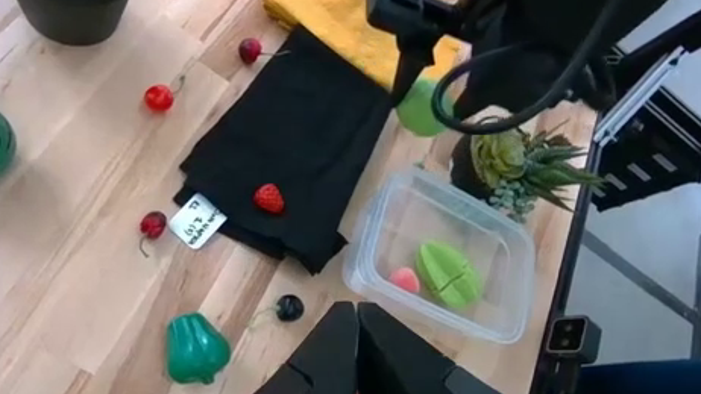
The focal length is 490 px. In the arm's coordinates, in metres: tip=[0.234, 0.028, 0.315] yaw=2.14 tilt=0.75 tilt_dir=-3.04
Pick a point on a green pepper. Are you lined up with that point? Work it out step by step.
Green pepper: at (199, 349)
Spot straight below the gripper: (179, 377)
Gap right in the picture: about 0.012 m
Gap up in the picture: about 0.021 m
Picture right, in the arm's axes = (cos(yaw), sin(yaw)) = (cos(2.14), sin(2.14)) = (-0.539, 0.842)
Picture up, in the arm's axes = (-sin(yaw), cos(yaw)) = (-0.842, -0.539)
Move = gap right * picture right + gap up * picture up = 0.012 * (-0.539, 0.842) + 0.021 * (-0.842, -0.539) = (-0.024, -0.001) m
New position = tip + move = (0.234, 0.028) + (-0.024, -0.001) = (0.210, 0.027) m
Distance to move = sqrt((-0.024)^2 + (-0.001)^2) = 0.024 m
Lined up (within 0.02 m)? 0.024 >= 0.02, so no
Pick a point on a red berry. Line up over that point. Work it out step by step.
Red berry: at (158, 96)
Spot straight below the gripper: (179, 377)
Gap right in the picture: about -0.038 m
Gap up in the picture: about 0.243 m
Picture right, in the arm's axes = (cos(yaw), sin(yaw)) = (cos(2.14), sin(2.14)) = (-0.539, 0.842)
Picture up, in the arm's axes = (-sin(yaw), cos(yaw)) = (-0.842, -0.539)
Move = gap right * picture right + gap up * picture up = -0.038 * (-0.539, 0.842) + 0.243 * (-0.842, -0.539) = (-0.184, -0.163) m
New position = tip + move = (0.234, 0.028) + (-0.184, -0.163) = (0.050, -0.135) m
Distance to move = sqrt((-0.184)^2 + (-0.163)^2) = 0.246 m
Already lined up (within 0.02 m)? 0.246 >= 0.02, so no
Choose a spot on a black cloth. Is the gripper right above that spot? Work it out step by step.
Black cloth: at (293, 137)
Spot straight below the gripper: (179, 377)
Gap right in the picture: about 0.096 m
Gap up in the picture: about 0.237 m
Picture right, in the arm's axes = (cos(yaw), sin(yaw)) = (cos(2.14), sin(2.14)) = (-0.539, 0.842)
Picture up, in the arm's axes = (-sin(yaw), cos(yaw)) = (-0.842, -0.539)
Move = gap right * picture right + gap up * picture up = 0.096 * (-0.539, 0.842) + 0.237 * (-0.842, -0.539) = (-0.251, -0.047) m
New position = tip + move = (0.234, 0.028) + (-0.251, -0.047) = (-0.017, -0.019) m
Distance to move = sqrt((-0.251)^2 + (-0.047)^2) = 0.255 m
Lined up (within 0.02 m)? 0.255 >= 0.02, so no
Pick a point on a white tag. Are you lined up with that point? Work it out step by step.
White tag: at (199, 220)
Spot straight below the gripper: (179, 377)
Gap right in the picture: about 0.010 m
Gap up in the picture: about 0.137 m
Picture right, in the arm's axes = (cos(yaw), sin(yaw)) = (cos(2.14), sin(2.14)) = (-0.539, 0.842)
Picture up, in the arm's axes = (-sin(yaw), cos(yaw)) = (-0.842, -0.539)
Move = gap right * picture right + gap up * picture up = 0.010 * (-0.539, 0.842) + 0.137 * (-0.842, -0.539) = (-0.121, -0.065) m
New position = tip + move = (0.234, 0.028) + (-0.121, -0.065) = (0.113, -0.037) m
Distance to move = sqrt((-0.121)^2 + (-0.065)^2) = 0.137 m
Lined up (within 0.02 m)? 0.137 >= 0.02, so no
